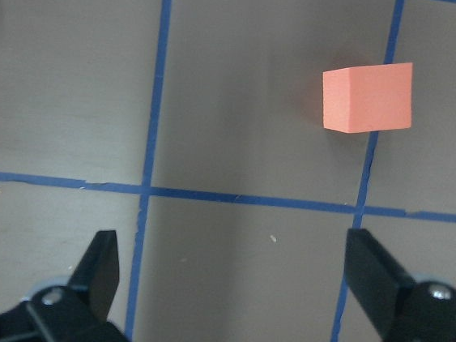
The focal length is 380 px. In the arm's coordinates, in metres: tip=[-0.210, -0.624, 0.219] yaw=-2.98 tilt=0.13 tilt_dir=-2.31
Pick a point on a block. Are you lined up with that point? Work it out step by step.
Block: at (364, 98)
Spot straight below the gripper: (196, 153)
Offset right in the picture ≈ 0.152 m
Offset up in the picture ≈ 0.056 m
Picture right, in the arm's axes = (cos(yaw), sin(yaw)) = (cos(-2.98), sin(-2.98)) = (-0.987, -0.161)
Picture up, in the arm's axes = (-sin(yaw), cos(yaw)) = (0.161, -0.987)
Move = offset right * picture right + offset up * picture up = 0.152 * (-0.987, -0.161) + 0.056 * (0.161, -0.987) = (-0.141, -0.080) m
Goal = tip + move = (-0.210, -0.624) + (-0.141, -0.080) = (-0.351, -0.704) m
Length of the move = sqrt((-0.141)^2 + (-0.080)^2) = 0.162 m
Lined up (within 0.02 m)? 0.162 >= 0.02, so no
